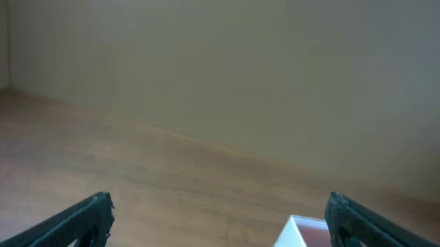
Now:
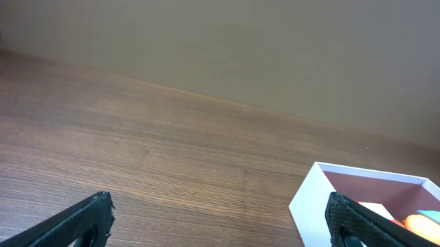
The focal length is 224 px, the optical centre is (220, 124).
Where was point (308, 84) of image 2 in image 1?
[292, 133]
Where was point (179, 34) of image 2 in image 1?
[175, 83]
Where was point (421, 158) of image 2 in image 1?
[398, 208]
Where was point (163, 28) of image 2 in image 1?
[162, 77]
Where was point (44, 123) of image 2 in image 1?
[40, 166]
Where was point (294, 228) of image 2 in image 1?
out of view
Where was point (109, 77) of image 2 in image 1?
[106, 117]
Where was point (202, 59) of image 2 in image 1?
[195, 106]
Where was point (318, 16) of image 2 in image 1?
[300, 75]
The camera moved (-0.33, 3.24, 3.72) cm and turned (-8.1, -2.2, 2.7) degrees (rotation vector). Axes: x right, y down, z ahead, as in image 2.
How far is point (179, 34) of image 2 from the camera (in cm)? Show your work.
Match in image 1: (175, 83)
Lens distortion: small
With the camera's turn undone = (175, 83) rotated by (8.1, 2.2, -2.7) degrees = (180, 52)
Shift in y = 52 − 34 = 18 px
Pixels from centre = 52 − 124 = -72 px
Depth = (focal length × move down − pixels from centre × move ahead) / shift = (224 × 3.24 − (-72) × 3.72) / 18 = (725.76 − (-267.84)) / 18 = 993.6 / 18 = 55.2 cm
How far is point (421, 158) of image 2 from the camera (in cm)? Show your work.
Match in image 1: (398, 208)
Lens distortion: small
With the camera's turn undone = (398, 208) rotated by (8.1, 2.2, -2.7) degrees = (408, 167)
Shift in x = 408 − 421 = -13 px
Pixels from centre = 408 − 220 = 188 px
Depth = (focal length × move right − pixels from centre × move ahead) / shift = (224 × (-0.33) − 188 × 3.72) / (-13) = (-73.92 − 699.36) / (-13) = -773.28 / (-13) = 59.5 cm
